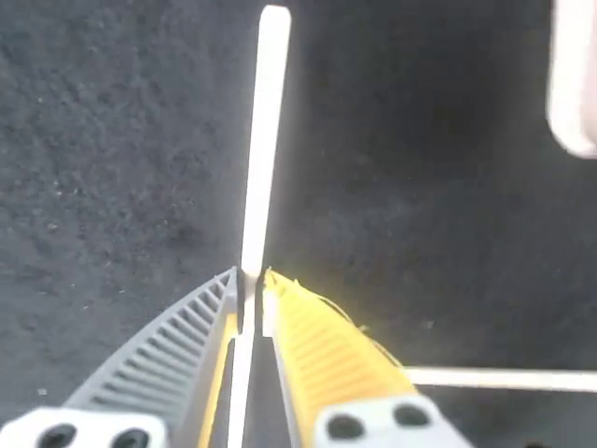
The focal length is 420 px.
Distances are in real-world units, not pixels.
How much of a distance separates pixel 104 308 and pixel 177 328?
0.190ft

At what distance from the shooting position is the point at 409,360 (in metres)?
0.18

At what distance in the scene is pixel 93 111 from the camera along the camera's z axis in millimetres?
108

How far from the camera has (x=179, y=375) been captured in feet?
0.29

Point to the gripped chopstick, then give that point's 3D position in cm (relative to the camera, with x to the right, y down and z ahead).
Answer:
(266, 140), at (-0.6, -2.1, 11.6)

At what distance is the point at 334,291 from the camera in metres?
0.15

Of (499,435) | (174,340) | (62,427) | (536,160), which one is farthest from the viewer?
(499,435)

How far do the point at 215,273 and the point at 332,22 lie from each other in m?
0.08

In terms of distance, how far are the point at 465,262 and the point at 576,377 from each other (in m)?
0.10

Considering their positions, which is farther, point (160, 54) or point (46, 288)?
point (46, 288)

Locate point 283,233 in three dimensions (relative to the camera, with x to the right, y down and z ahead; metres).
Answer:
(-0.002, 0.005, 0.135)

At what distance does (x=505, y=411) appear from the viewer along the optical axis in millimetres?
205

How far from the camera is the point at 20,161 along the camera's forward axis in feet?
0.38

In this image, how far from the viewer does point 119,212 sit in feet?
0.41

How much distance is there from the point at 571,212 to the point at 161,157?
0.422ft

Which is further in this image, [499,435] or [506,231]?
[499,435]

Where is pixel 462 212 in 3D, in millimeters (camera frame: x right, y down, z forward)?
(55, -2, 135)

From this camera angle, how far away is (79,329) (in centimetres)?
15.2
